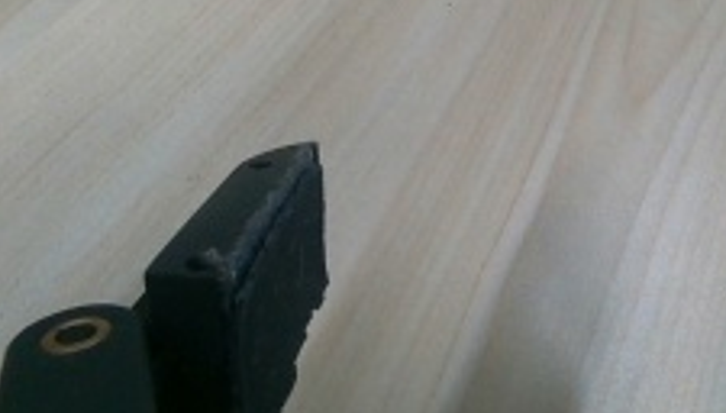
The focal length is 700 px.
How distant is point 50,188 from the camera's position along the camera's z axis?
0.13 meters

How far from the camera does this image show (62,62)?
145 mm

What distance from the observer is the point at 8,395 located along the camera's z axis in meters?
0.06

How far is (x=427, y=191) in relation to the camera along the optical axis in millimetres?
142

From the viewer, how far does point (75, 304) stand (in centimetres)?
12.7

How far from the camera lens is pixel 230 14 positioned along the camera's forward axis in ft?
0.50

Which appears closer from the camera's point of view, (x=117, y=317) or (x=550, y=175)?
(x=117, y=317)

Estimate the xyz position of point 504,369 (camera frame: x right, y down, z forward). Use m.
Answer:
(0.026, 0.030, 0.129)

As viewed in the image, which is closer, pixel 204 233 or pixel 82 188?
pixel 204 233

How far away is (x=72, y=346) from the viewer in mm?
70

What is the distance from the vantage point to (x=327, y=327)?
12.9 centimetres

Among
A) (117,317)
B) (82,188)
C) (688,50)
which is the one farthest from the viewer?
(688,50)

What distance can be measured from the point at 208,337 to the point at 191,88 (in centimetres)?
8.4

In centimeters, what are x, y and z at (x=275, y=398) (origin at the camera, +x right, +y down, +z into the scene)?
(-0.9, 2.2, 8.4)

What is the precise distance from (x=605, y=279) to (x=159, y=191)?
8.7 cm

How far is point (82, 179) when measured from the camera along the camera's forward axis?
0.14 metres

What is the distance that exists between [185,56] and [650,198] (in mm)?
103

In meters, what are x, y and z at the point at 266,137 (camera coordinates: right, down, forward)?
(-0.019, -0.014, 0.143)

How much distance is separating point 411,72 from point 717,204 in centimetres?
7.5

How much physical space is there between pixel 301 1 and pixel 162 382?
10.5 cm

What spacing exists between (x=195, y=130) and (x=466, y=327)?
64 mm

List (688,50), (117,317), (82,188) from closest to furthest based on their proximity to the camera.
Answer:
(117,317), (82,188), (688,50)

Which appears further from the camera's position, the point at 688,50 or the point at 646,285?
the point at 688,50
